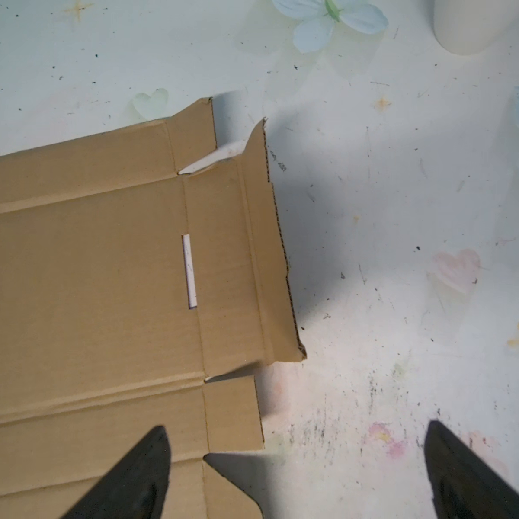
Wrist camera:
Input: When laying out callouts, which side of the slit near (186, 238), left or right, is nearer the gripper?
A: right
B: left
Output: A: right
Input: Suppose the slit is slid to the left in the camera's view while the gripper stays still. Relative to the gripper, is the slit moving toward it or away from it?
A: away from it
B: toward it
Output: A: away from it
